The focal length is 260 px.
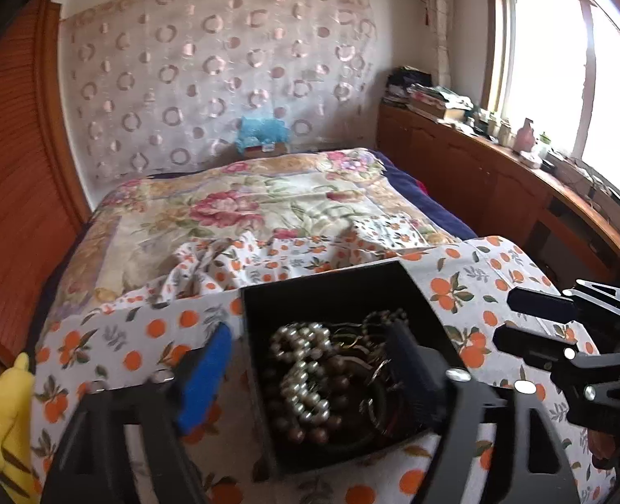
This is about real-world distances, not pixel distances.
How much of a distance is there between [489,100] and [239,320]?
6.522ft

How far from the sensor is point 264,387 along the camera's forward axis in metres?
0.157

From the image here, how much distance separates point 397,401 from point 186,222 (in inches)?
34.23

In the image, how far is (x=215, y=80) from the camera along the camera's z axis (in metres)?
1.366

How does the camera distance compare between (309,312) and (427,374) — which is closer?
(427,374)

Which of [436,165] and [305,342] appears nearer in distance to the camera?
[305,342]

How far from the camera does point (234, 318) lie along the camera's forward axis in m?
0.216

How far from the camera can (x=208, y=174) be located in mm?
1102

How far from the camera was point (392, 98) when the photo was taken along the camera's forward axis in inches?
67.43

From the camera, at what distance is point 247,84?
4.837 ft

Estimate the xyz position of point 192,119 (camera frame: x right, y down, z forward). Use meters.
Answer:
(-0.826, -0.938, 1.480)

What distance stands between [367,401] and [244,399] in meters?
0.089

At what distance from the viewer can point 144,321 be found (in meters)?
0.203

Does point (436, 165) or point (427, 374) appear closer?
point (427, 374)

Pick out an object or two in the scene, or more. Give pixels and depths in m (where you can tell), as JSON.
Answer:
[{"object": "white pearl string", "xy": [300, 374]}, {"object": "orange-print cloth", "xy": [468, 291], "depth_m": 0.245}, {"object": "cluttered wooden cabinet", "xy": [496, 175], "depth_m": 1.028}, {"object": "black open box", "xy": [265, 303], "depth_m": 0.179}, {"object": "yellow soft toy", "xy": [4, 403]}]

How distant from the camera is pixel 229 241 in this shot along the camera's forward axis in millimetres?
646

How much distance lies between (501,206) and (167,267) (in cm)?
149.3

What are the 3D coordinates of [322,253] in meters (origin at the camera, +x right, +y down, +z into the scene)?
(0.033, 0.003, 0.673)
